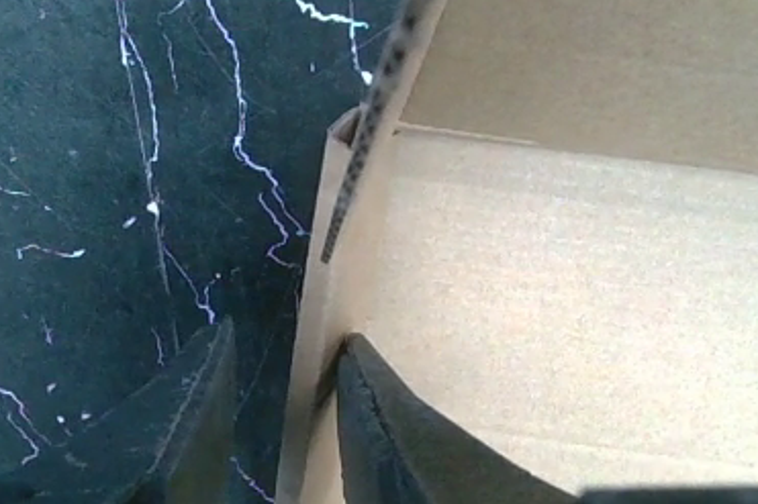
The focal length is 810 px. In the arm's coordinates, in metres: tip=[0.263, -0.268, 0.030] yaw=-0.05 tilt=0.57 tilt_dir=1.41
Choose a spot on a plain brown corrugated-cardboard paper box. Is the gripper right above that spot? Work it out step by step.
Plain brown corrugated-cardboard paper box: at (648, 241)
Going straight down, the gripper lands at: (278, 304)
Error right in the picture ~ 0.073 m
Error up in the picture ~ 0.014 m
Picture right, in the arm's axes = (cos(yaw), sin(yaw)) = (cos(-0.05), sin(-0.05)) = (0.999, -0.050)
Picture up, in the arm's axes = (-sin(yaw), cos(yaw)) = (0.050, 0.999)
Move = error right * picture right + error up * picture up = 0.073 * (0.999, -0.050) + 0.014 * (0.050, 0.999) = (0.074, 0.010) m
New position = tip + move = (0.263, -0.268) + (0.074, 0.010) = (0.337, -0.258) m
Distance to move = sqrt(0.074**2 + 0.010**2) = 0.075 m
Lined up (within 0.02 m)? 0.075 >= 0.02, so no
